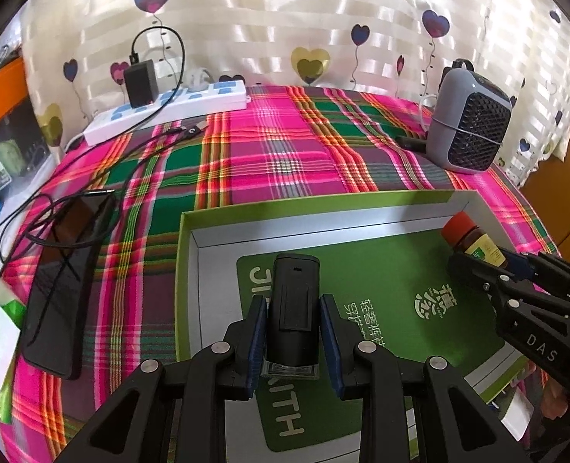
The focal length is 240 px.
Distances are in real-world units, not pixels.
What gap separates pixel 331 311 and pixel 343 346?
2.4cm

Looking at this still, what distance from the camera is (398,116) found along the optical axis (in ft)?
1.088

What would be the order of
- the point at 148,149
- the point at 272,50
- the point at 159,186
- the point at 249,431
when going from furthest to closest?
the point at 272,50 > the point at 148,149 > the point at 159,186 > the point at 249,431

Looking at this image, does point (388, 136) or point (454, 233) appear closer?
point (454, 233)

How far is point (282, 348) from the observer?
9.4 centimetres

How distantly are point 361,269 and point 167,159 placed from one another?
0.208 m

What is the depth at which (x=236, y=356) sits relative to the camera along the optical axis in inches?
2.79

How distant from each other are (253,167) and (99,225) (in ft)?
0.469

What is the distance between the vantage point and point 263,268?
0.144m

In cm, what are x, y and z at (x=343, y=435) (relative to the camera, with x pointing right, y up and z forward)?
(2.9, -10.3, 8.4)

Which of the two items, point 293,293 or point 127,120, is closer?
point 293,293

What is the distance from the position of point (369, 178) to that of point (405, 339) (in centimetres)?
14.9

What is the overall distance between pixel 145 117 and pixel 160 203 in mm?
180

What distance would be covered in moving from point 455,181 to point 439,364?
246 mm

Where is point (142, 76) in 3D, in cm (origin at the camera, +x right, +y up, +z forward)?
(-19.2, 21.2, 22.6)

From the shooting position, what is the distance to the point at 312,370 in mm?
93

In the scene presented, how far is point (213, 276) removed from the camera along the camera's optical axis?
138mm

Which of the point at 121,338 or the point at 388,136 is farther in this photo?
the point at 388,136

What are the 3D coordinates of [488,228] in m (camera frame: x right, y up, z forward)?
(0.179, 0.005, 0.152)

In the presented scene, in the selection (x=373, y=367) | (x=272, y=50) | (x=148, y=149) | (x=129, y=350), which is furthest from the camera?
(x=272, y=50)

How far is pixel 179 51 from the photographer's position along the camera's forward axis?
0.275 m

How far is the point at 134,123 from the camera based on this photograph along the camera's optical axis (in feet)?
0.834

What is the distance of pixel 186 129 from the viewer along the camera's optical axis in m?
0.255
